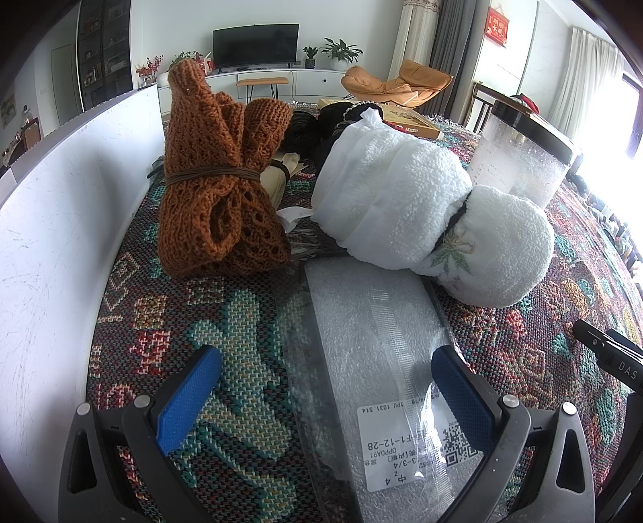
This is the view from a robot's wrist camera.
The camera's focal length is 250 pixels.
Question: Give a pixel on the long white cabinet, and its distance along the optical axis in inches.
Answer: 309,84, 79.8 inches

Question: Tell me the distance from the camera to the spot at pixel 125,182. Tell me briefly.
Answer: Close to 6.2 inches.

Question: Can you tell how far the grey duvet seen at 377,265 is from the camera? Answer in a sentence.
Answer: I'd need a view that shows the grey duvet, and this one doesn't.

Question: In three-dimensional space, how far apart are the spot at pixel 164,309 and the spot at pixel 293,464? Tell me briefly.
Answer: Around 4.6 inches, point to point.

